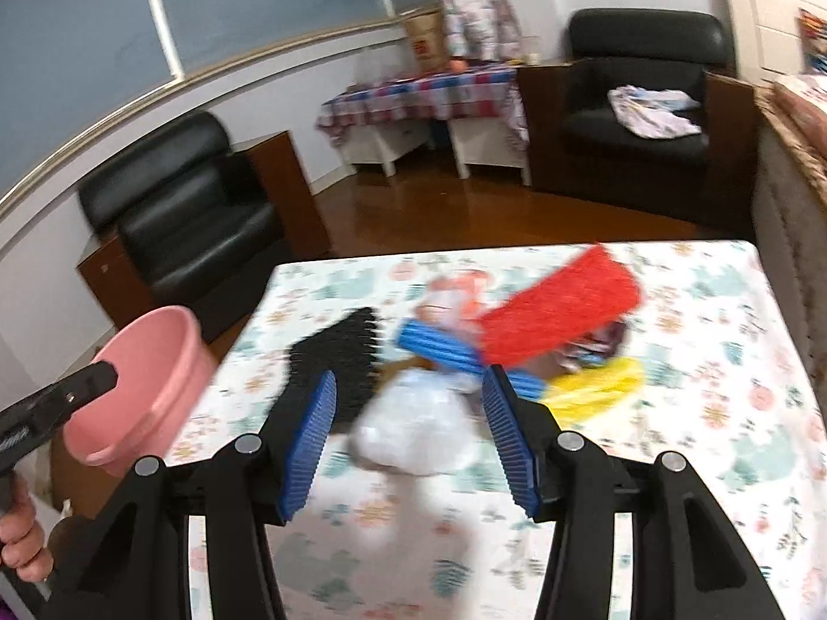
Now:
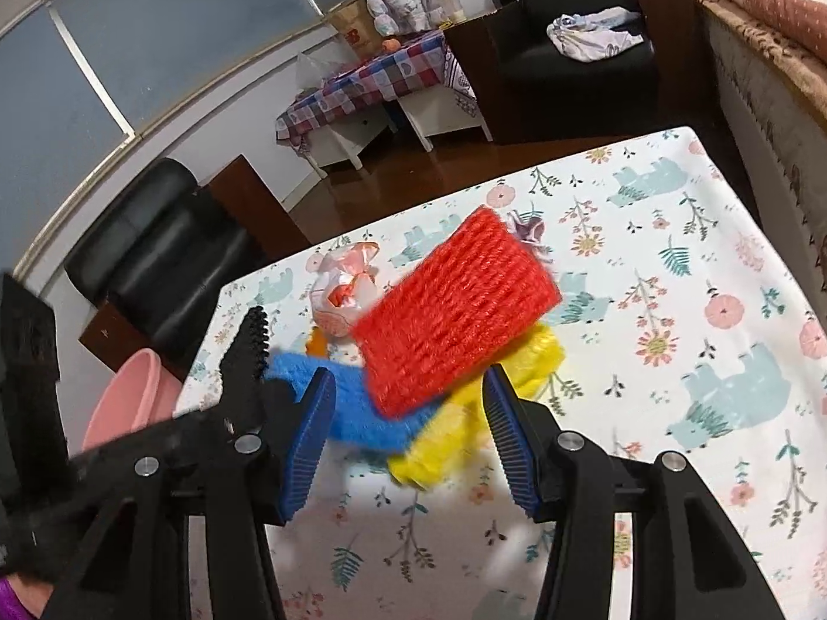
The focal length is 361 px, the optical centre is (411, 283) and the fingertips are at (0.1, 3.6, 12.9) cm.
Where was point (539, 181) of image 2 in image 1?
[633, 258]
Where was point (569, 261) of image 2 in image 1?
[654, 334]
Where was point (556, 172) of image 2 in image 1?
[646, 253]
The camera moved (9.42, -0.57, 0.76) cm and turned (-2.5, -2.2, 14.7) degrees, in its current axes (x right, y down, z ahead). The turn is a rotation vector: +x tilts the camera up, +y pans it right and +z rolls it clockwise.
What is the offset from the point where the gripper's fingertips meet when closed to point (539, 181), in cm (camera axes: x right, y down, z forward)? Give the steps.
Match in image 1: (633, 258)
Lens distortion: too large to triangulate
Estimated depth: about 25.7 cm
Right of the camera: about 9.8 cm
Down from the camera: about -7.9 cm
Offset = (right, down, depth) - fingertips = (9.8, -7.9, 25.7) - (0.1, 3.6, 12.9) = (9.7, -11.5, 12.8) cm
Would the fingertips close on that exact spot? no
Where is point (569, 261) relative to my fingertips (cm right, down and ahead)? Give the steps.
Match in image 1: (654, 334)
Lens distortion: too large to triangulate
Estimated depth: about 20.6 cm
Right of the camera: about 9.6 cm
Down from the camera: about -1.4 cm
Offset = (right, down, depth) - fingertips = (9.6, -1.4, 20.6) - (0.1, 3.6, 12.9) = (9.5, -5.0, 7.7) cm
Would the fingertips close on that exact spot? no
